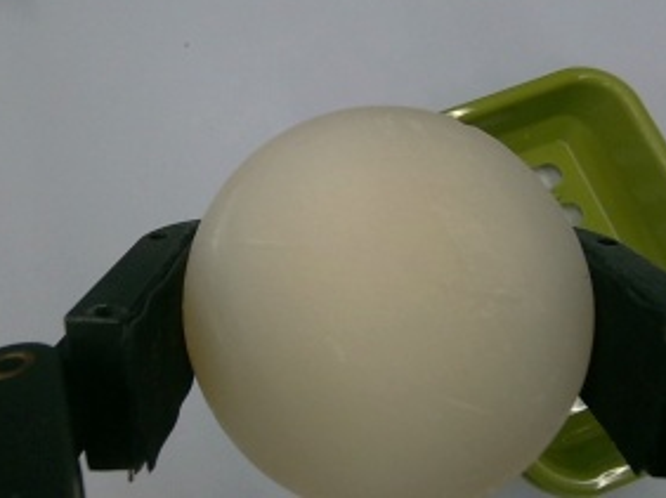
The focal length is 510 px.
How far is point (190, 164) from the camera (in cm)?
22.1
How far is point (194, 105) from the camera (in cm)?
23.0
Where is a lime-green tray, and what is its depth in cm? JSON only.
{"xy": [567, 119], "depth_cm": 20.1}
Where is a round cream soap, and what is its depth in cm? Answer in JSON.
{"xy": [388, 286], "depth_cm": 7.2}
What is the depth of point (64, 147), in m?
0.227
